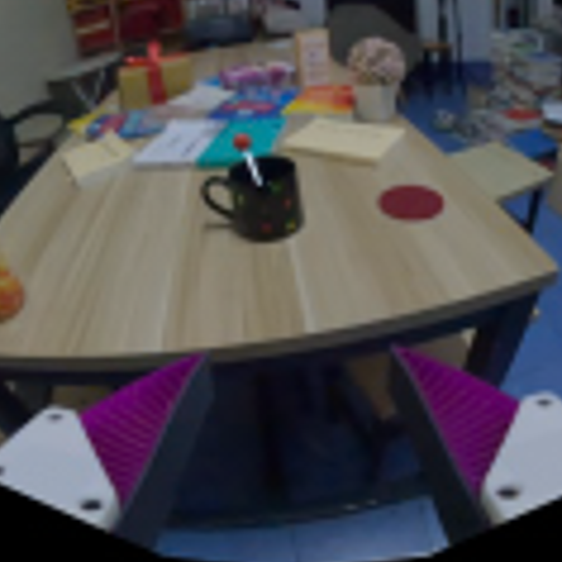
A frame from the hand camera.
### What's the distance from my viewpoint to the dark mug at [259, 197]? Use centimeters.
48.8 cm, roughly.

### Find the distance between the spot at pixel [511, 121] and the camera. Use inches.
Maybe 73.2 in.

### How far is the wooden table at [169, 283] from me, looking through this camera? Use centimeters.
Estimated at 47.9 cm.

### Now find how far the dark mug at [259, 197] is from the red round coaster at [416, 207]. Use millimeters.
Close to 216 mm.

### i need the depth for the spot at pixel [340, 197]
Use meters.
Around 0.584 m.

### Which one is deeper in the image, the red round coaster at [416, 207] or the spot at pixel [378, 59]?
That would be the spot at pixel [378, 59].

